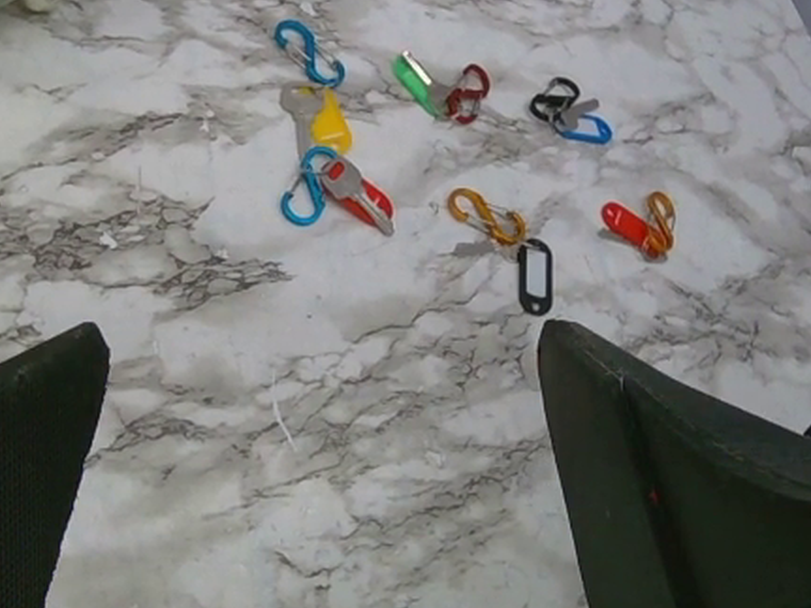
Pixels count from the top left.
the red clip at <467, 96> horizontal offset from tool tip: right 80 mm
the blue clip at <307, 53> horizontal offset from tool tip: left 21 mm
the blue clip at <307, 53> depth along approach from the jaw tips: 292 mm
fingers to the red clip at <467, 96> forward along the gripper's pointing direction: 299 mm
